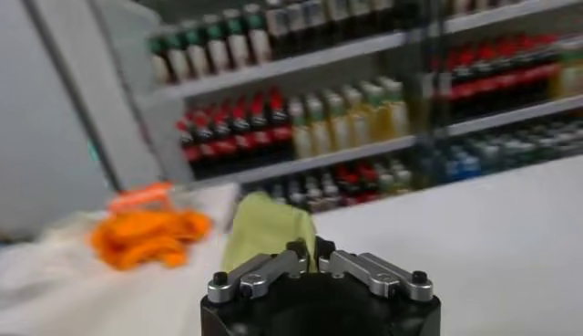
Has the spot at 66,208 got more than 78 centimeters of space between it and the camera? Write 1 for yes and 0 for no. 1
